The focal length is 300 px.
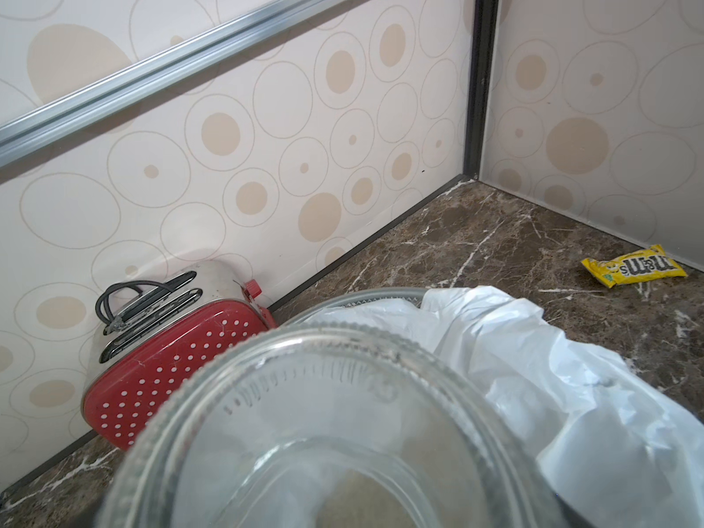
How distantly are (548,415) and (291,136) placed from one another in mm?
489

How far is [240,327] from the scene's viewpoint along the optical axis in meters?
0.411

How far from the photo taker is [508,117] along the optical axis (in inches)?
26.45

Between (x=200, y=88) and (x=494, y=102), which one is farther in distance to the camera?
(x=494, y=102)

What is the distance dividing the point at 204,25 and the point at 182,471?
472 millimetres

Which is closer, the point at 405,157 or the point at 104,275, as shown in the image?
the point at 104,275

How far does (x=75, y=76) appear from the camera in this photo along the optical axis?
0.313 meters

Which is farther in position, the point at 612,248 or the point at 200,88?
the point at 612,248

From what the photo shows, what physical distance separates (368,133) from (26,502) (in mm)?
857

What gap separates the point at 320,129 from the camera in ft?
1.737

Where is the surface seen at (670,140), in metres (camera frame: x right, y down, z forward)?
(0.481, -0.176, 0.489)

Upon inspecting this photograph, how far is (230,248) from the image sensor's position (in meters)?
0.538

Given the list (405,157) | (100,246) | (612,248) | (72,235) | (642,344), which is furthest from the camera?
(405,157)

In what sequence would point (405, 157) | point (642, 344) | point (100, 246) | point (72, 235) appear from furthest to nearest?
point (405, 157)
point (642, 344)
point (100, 246)
point (72, 235)

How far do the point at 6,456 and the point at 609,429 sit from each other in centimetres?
82.6

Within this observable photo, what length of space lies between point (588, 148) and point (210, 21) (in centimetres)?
65.9

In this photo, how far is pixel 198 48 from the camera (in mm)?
346

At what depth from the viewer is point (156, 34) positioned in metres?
0.340

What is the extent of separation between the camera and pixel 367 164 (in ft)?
2.056

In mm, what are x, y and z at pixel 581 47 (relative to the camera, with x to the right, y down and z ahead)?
(373, -333, 516)

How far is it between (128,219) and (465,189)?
69.1 cm

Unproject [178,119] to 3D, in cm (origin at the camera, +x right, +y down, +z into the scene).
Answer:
(-24.6, -19.1, 39.6)

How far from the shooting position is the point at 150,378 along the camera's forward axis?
1.186ft
